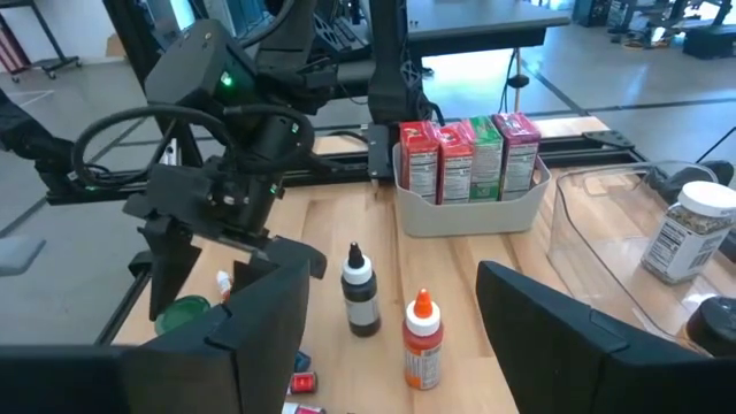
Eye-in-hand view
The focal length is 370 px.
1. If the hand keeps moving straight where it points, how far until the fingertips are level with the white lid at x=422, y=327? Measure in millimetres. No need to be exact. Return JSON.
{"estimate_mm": 149}
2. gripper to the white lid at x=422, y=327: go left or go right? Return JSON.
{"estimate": "right"}
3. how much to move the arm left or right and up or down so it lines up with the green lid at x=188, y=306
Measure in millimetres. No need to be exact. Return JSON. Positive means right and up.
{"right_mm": -159, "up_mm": -130}
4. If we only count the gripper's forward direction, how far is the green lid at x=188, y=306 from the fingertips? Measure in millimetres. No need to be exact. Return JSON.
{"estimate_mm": 167}
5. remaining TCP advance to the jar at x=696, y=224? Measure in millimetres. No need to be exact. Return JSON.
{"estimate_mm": 236}
